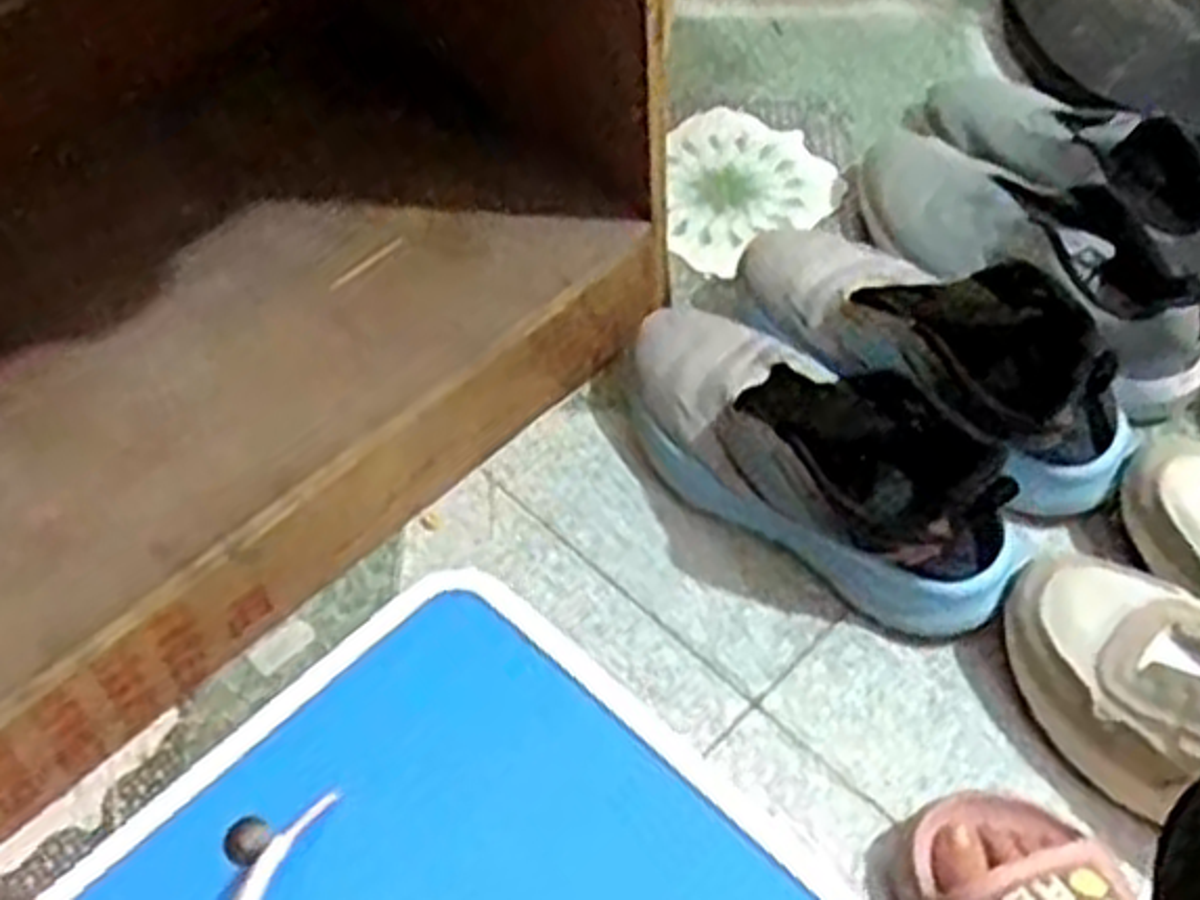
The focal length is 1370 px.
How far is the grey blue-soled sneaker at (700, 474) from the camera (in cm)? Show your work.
Edge pixels: (636, 350), (1007, 586)
Physical size across the line of sight: about 27.3 cm
Size in the image = sqrt((1007 - 636)^2 + (586 - 350)^2) = 440 px
Distance from the camera = focal length * physical size / size in the image = 1370 * 27.3 / 440 = 85.0 cm
